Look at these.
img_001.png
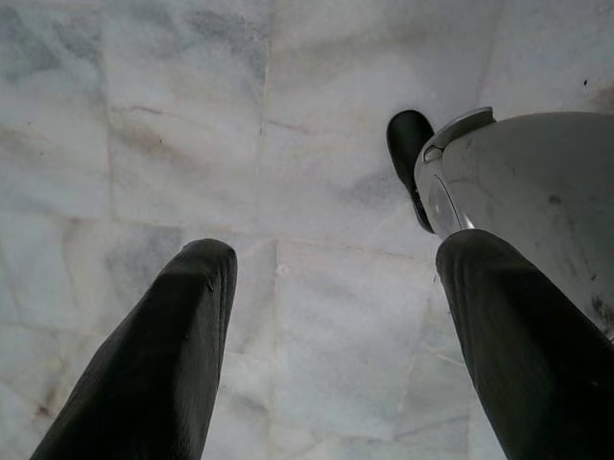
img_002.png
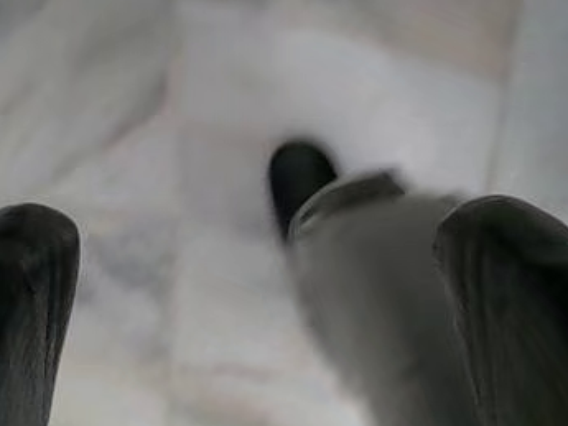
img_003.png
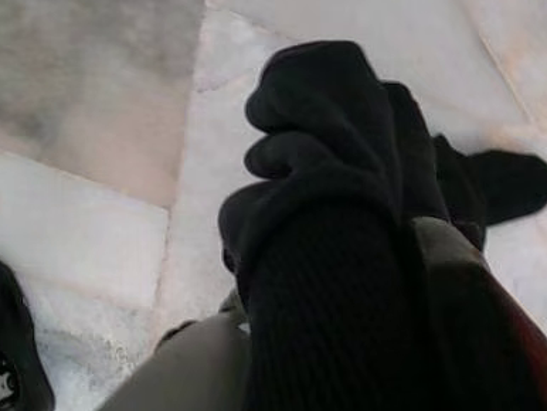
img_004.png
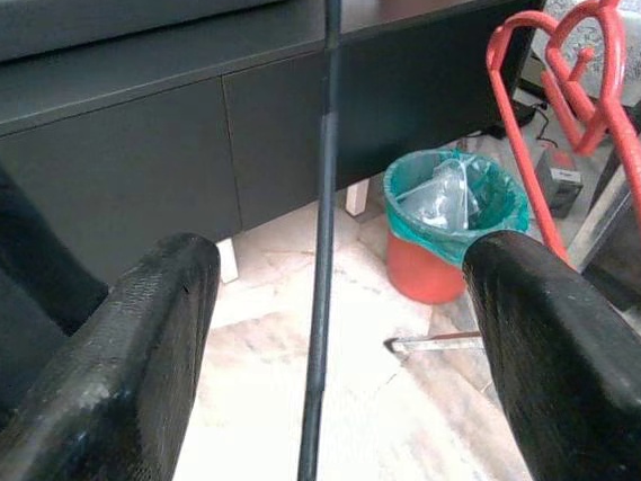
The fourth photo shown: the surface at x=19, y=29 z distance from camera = 63 cm
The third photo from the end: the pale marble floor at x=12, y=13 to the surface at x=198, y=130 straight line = 22 cm
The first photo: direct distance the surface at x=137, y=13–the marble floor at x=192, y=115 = 17 cm
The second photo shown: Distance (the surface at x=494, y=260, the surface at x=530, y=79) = 60 cm
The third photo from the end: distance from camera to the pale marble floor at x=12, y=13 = 62 cm
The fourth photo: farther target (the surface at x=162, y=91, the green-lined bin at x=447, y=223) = The green-lined bin at x=447, y=223
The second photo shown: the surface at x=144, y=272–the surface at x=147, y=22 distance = 24 cm
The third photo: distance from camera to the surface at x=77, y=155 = 65 cm
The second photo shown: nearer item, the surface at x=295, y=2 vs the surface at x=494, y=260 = The surface at x=494, y=260
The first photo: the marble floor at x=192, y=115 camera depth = 65 cm
